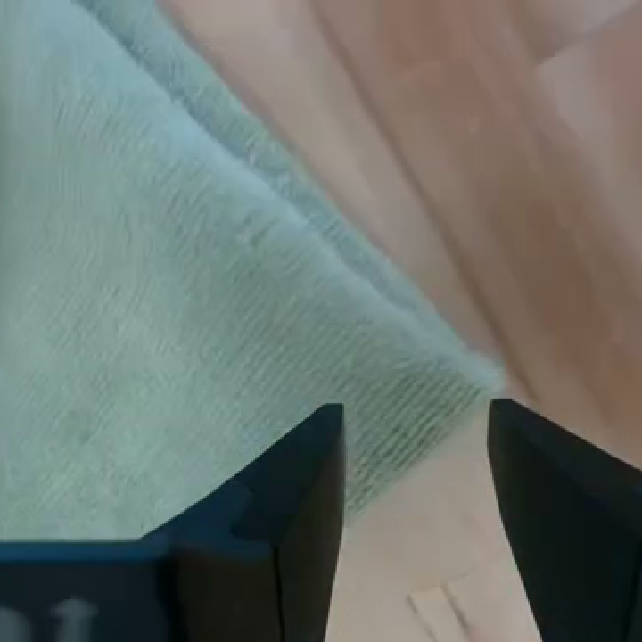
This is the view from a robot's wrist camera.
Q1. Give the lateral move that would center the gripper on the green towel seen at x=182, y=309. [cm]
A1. 5.5 centimetres to the left

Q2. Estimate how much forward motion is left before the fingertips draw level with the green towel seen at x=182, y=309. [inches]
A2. 1.7 inches

